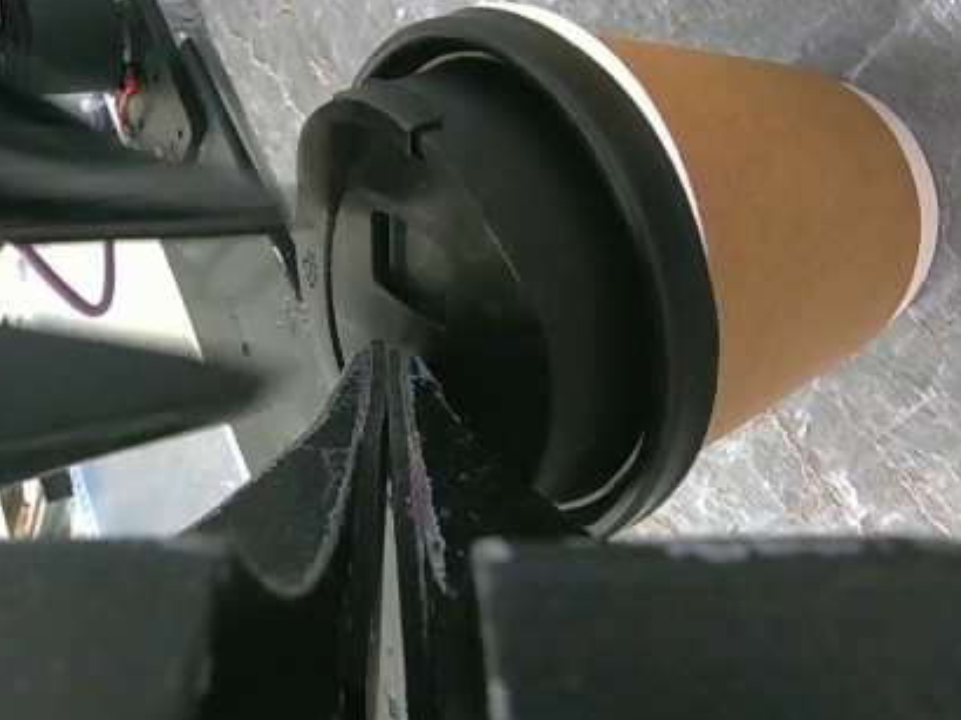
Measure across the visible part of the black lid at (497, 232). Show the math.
Real size ~ 7.5 cm
Opposite edges: (311, 115), (714, 369)
Size in the image = sqrt((714 - 311)**2 + (369 - 115)**2) = 476 px
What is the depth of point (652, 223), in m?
0.12
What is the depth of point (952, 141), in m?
0.18
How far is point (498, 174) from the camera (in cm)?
12.3
